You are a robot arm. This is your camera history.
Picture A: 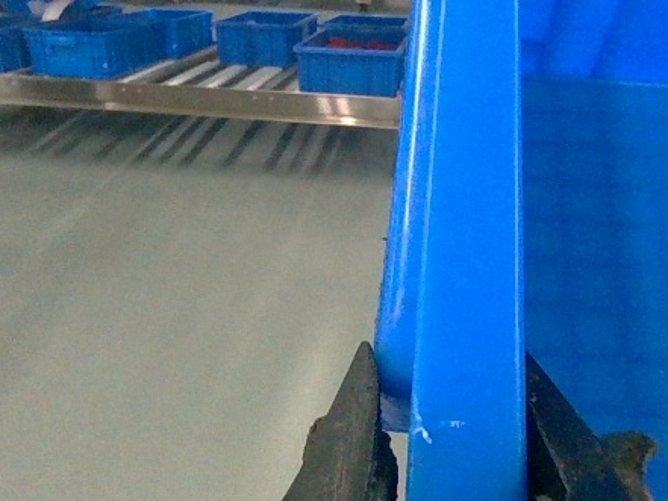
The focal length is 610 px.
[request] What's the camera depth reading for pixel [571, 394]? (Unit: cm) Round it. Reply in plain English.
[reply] It's about 23 cm away.
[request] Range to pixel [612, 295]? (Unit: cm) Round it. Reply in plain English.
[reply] It's roughly 25 cm from the lens.
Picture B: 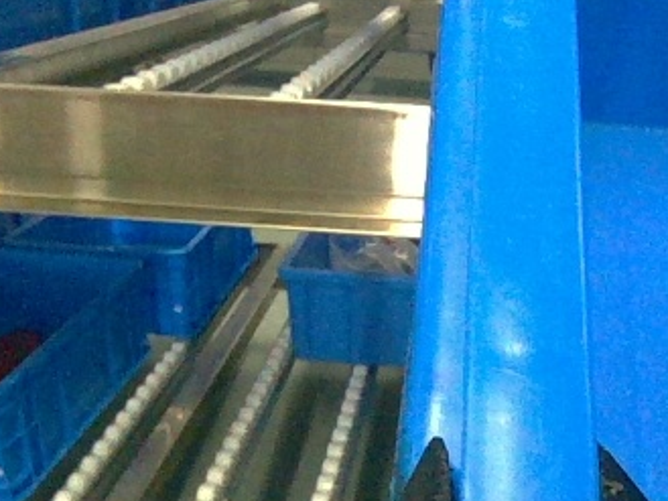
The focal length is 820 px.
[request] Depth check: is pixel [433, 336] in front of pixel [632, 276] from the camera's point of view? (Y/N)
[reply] Y.
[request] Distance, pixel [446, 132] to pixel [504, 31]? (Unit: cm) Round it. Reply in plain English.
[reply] Estimated: 2 cm.
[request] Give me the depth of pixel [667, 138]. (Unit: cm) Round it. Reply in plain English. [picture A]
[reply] Around 28 cm.
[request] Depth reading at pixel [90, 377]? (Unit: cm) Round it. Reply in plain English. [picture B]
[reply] That's 124 cm.
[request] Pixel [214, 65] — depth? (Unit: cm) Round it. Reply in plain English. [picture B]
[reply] 97 cm or so.
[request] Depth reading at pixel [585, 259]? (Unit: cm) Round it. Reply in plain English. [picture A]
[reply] Its depth is about 25 cm.
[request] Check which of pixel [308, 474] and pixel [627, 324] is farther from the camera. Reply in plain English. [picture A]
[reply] Pixel [627, 324], I'd say.
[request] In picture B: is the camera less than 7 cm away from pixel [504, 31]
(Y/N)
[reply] N.
